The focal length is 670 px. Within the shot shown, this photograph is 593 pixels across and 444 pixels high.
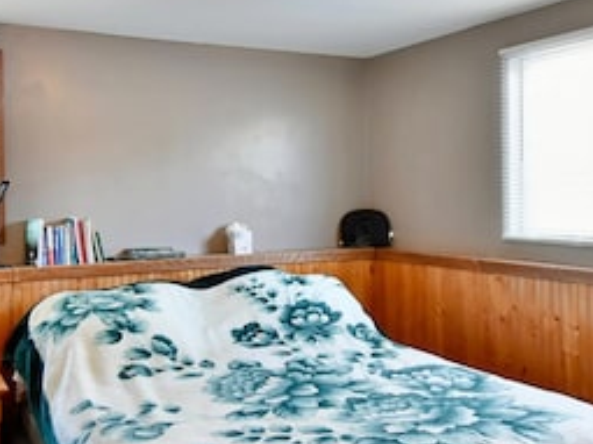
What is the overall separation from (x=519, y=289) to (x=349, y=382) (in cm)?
122

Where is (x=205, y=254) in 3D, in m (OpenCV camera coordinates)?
(-0.56, 0.19, 3.99)

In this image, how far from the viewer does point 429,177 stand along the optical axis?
166 inches

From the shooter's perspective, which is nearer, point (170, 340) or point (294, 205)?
point (170, 340)

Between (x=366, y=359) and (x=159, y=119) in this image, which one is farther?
(x=159, y=119)

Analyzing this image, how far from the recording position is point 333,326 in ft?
11.1

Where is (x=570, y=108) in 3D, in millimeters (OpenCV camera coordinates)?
(1312, -564, 3490)

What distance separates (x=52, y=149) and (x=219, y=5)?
1174 millimetres

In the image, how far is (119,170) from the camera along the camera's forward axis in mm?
3690

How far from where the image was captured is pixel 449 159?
408cm

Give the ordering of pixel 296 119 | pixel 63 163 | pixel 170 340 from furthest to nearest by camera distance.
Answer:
pixel 296 119
pixel 63 163
pixel 170 340

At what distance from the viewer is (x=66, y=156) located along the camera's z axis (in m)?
3.51

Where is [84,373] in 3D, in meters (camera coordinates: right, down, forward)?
(-0.84, 0.59, 2.57)

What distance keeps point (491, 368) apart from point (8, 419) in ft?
7.96

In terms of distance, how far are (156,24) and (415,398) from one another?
7.52ft

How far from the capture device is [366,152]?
4.66m

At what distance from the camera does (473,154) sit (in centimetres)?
395

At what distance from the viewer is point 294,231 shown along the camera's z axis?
4399 millimetres

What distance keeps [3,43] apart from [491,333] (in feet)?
9.74

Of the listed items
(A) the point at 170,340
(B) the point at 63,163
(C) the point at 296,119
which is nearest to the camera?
(A) the point at 170,340

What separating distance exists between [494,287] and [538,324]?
30 cm

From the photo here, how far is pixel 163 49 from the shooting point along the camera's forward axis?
385 cm

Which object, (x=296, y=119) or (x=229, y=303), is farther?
(x=296, y=119)
